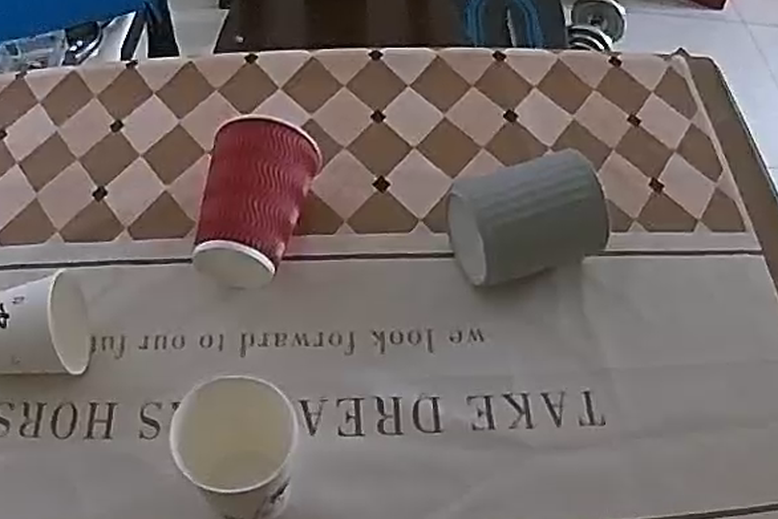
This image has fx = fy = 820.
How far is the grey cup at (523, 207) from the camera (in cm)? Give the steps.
Physical size ≈ 8.2 cm
Edge pixels: (512, 167), (542, 274)
Apparent size = √((542 - 512)² + (274 - 167)²) = 111 px
Depth = focal length × physical size / apparent size = 820 × 8.2 / 111 = 60.6 cm
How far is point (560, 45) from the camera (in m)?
1.79
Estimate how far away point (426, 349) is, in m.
0.60
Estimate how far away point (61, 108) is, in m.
0.73
